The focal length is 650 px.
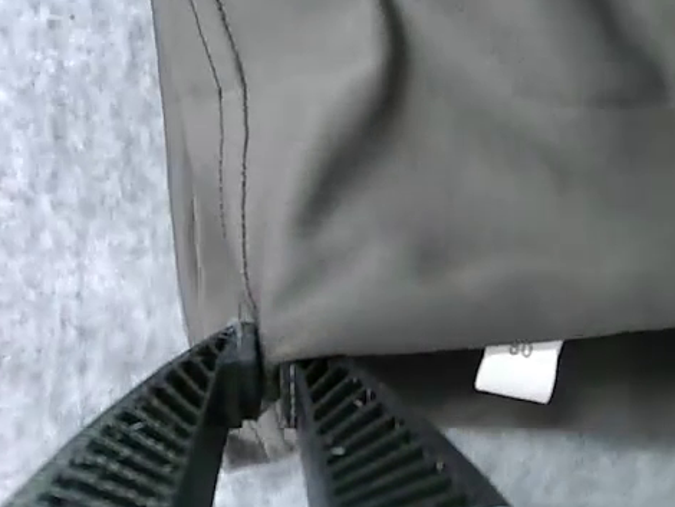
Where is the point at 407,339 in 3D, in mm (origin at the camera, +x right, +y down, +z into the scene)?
(14, 17, 130)

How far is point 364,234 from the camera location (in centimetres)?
13.2

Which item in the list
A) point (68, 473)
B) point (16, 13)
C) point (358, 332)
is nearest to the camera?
point (68, 473)

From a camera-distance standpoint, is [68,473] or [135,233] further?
[135,233]

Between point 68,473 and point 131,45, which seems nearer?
point 68,473

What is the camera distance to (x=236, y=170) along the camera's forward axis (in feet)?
0.452

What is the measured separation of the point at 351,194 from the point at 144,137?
71 mm

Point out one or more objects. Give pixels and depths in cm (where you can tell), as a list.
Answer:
- white size tag [519,372]: 13.8 cm
- olive shirt [450,115]

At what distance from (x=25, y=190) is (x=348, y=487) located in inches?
5.30

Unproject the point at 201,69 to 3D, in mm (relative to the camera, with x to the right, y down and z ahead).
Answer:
(-30, -41, 143)

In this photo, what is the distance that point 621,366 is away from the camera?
148 millimetres

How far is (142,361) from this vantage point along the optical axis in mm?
174

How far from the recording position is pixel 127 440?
94 mm

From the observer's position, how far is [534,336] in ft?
0.441

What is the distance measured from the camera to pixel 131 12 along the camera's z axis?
0.568 feet

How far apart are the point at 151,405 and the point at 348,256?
4.9cm

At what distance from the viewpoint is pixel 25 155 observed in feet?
0.580

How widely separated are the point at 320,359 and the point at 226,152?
4.9 cm
